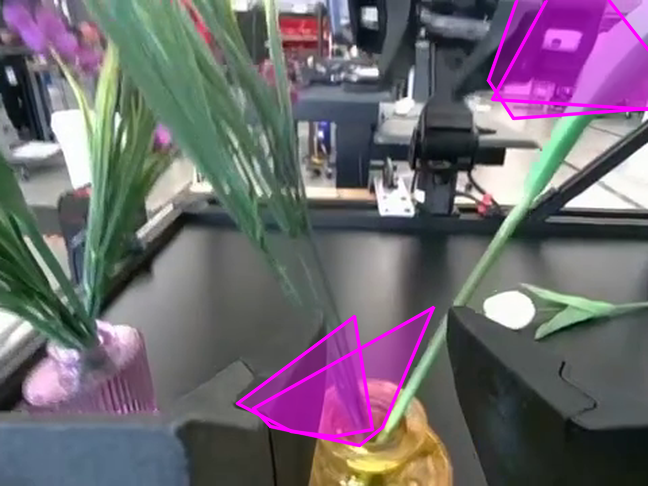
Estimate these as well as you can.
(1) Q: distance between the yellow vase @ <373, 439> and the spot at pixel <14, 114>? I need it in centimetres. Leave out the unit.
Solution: 465.6
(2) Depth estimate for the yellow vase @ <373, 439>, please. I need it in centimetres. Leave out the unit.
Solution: 16.8
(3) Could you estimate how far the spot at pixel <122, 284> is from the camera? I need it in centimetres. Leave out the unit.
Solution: 47.7
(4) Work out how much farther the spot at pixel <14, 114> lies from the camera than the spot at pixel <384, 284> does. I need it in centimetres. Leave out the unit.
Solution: 335.1
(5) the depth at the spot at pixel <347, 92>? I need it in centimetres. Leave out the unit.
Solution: 93.7
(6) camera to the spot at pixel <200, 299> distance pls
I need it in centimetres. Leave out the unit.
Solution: 44.6
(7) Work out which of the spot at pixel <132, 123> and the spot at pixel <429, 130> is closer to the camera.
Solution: spot at pixel <132, 123>
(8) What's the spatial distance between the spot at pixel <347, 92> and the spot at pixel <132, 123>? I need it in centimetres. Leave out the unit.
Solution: 75.3
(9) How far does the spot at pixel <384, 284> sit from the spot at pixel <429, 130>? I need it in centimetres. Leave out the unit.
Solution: 21.9
